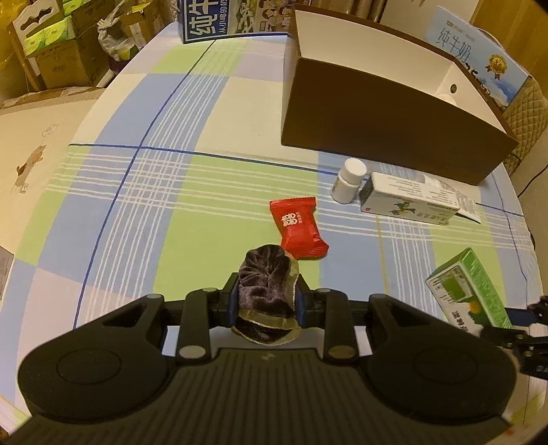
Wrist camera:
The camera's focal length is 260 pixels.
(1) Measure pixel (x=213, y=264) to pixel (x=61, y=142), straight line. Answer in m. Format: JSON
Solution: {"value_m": 0.791}
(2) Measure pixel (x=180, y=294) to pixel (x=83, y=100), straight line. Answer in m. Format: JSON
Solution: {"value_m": 0.963}
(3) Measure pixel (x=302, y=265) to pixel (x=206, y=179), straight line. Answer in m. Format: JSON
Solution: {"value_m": 0.134}
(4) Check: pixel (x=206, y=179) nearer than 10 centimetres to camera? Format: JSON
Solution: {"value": false}
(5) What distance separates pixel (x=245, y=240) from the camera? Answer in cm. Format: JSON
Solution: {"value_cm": 24.0}
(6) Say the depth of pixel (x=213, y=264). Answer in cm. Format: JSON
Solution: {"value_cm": 22.3}
